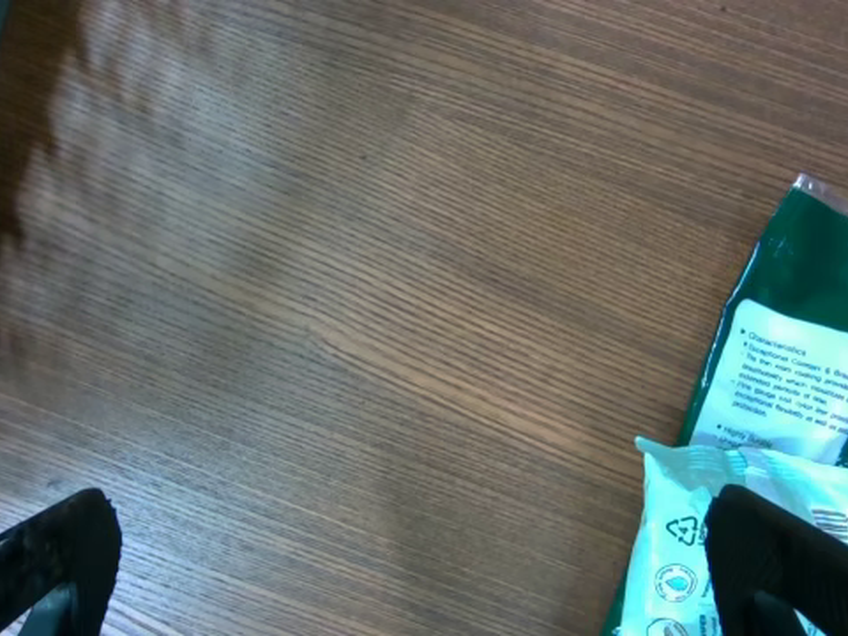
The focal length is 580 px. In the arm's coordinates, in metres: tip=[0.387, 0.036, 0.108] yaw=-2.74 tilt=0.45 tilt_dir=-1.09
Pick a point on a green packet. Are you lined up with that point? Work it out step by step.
Green packet: pixel (841, 386)
Spot straight below the gripper: (426, 408)
Error right in the picture ≈ 0.145 m
Error up in the picture ≈ 0.012 m
Picture right, in the arm's axes = (cos(yaw), sin(yaw)) = (cos(-2.74), sin(-2.74)) = (-0.920, -0.391)
Picture up, in the arm's axes = (-sin(yaw), cos(yaw)) = (0.391, -0.920)
Move = error right × picture right + error up × picture up = 0.145 × (-0.920, -0.391) + 0.012 × (0.391, -0.920) = (-0.129, -0.068) m
Target = tip + move = (0.387, 0.036) + (-0.129, -0.068) = (0.258, -0.032) m
Distance to move = √((-0.129)² + (-0.068)²) = 0.146 m
Lined up (within 0.02 m)? 0.146 ≥ 0.02, so no
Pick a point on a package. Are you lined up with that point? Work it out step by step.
Package: pixel (832, 495)
Spot straight below the gripper: (426, 408)
Error right in the picture ≈ 0.133 m
Error up in the picture ≈ -0.022 m
Picture right, in the arm's axes = (cos(yaw), sin(yaw)) = (cos(-2.74), sin(-2.74)) = (-0.920, -0.391)
Picture up, in the arm's axes = (-sin(yaw), cos(yaw)) = (0.391, -0.920)
Move = error right × picture right + error up × picture up = 0.133 × (-0.920, -0.391) + (-0.022) × (0.391, -0.920) = (-0.131, -0.032) m
Target = tip + move = (0.387, 0.036) + (-0.131, -0.032) = (0.256, 0.004) m
Distance to move = √((-0.131)² + (-0.032)²) = 0.135 m
Lined up (within 0.02 m)? 0.135 ≥ 0.02, so no
